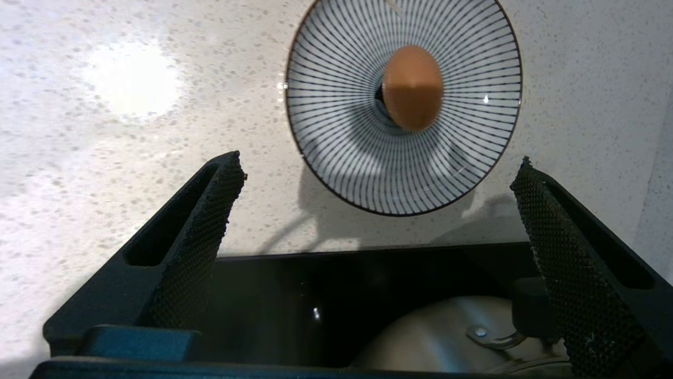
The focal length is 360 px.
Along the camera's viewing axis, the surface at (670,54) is 0.30 m out.
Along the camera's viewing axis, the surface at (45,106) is 0.23 m out.
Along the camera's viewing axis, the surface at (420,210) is 0.27 m out.
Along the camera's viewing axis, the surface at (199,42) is 0.24 m out.
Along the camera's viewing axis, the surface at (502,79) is 0.26 m out.
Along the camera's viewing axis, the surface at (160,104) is 0.24 m out.
